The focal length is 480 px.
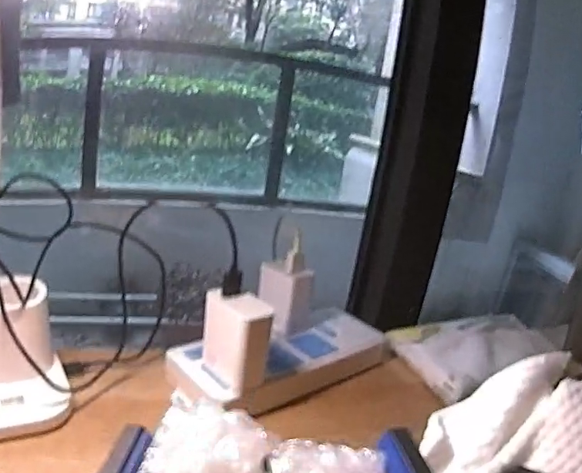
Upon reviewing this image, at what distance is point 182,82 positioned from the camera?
0.466 metres

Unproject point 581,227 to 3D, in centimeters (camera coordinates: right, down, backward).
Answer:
(127.8, -9.2, -180.3)

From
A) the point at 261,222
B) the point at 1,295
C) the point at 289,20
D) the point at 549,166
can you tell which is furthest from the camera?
the point at 549,166

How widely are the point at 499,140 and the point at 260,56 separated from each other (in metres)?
1.987

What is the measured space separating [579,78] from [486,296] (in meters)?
1.164

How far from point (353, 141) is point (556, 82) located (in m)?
1.837

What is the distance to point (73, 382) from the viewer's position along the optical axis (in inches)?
12.20

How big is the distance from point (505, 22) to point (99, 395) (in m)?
2.352

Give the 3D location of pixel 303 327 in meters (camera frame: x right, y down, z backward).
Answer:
(0.011, 0.078, -0.398)

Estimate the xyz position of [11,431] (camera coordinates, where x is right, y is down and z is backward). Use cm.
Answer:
(-17.6, 11.6, -23.9)

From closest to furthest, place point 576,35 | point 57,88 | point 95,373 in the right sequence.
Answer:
point 95,373, point 57,88, point 576,35

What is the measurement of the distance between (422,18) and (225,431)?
0.504m

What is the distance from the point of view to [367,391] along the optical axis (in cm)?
37.2

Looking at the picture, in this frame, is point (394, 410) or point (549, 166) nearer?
point (394, 410)

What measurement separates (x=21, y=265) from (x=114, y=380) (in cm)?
12.1

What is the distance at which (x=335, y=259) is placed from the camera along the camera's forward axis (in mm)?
587

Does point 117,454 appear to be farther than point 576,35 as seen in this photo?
No

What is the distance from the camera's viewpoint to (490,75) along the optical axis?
2.069 m

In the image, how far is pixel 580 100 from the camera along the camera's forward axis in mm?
1711

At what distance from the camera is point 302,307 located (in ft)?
1.279

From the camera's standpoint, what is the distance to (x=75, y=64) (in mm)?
421

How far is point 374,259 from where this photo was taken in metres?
0.550

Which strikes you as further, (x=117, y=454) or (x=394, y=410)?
(x=394, y=410)
